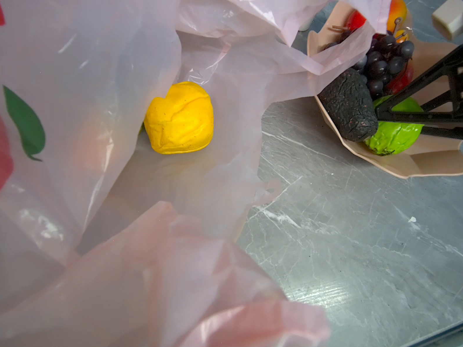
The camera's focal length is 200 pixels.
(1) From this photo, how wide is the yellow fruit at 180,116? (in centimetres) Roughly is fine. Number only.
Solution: 7
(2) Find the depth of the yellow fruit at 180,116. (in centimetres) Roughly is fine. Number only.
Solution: 20
